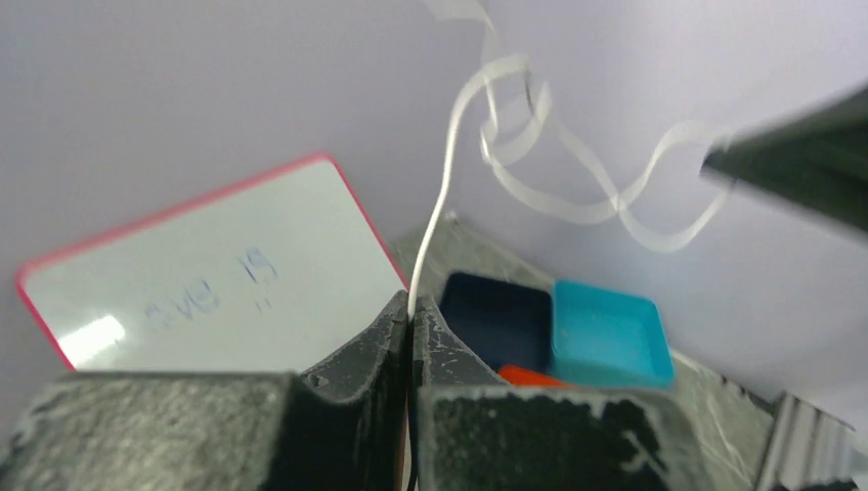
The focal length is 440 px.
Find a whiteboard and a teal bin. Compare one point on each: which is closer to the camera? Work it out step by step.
Whiteboard: pixel (245, 280), depth ≈ 59.1 cm
Teal bin: pixel (610, 347), depth ≈ 75.5 cm
Comparison: 59.1 < 75.5
Answer: whiteboard
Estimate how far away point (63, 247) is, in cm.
49.1
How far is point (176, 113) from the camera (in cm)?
51.3
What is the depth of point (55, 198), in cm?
46.3
